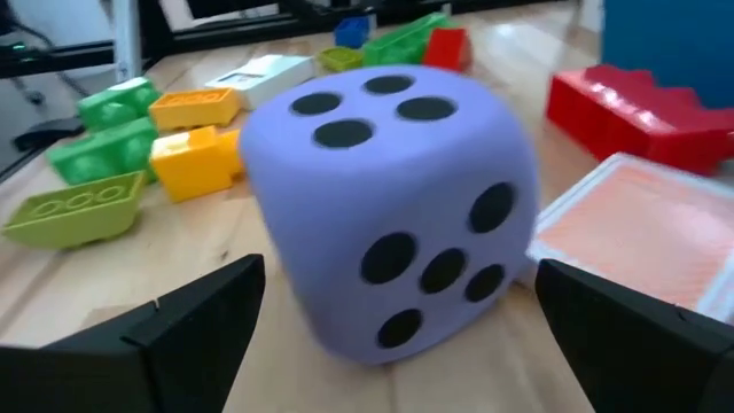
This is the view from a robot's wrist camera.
Q1. Is a leftward move in the image the correct choice for getting from the die seen at 385,150 to the yellow brick seen at 195,176?
A1. Yes.

Q2. In the camera view, does sliding the die seen at 385,150 toward the yellow brick seen at 195,176 mean moving it right or left?
A2. Left.

Q3. Leaving out the nearer of the yellow brick seen at 195,176 and the die seen at 385,150 to the camera, is the yellow brick seen at 195,176 the one left?
A3. Yes.

